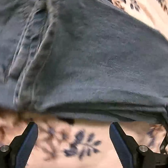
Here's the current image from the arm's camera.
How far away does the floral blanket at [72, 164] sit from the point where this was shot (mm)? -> About 187 millimeters from the camera.
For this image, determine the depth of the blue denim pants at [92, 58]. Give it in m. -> Close to 0.172 meters.
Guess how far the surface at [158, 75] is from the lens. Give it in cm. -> That's 22.1 centimeters.
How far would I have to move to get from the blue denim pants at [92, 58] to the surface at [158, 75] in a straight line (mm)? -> ~151 millimeters
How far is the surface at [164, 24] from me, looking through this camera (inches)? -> Close to 13.5 inches.
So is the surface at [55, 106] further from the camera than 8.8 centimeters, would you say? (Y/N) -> Y
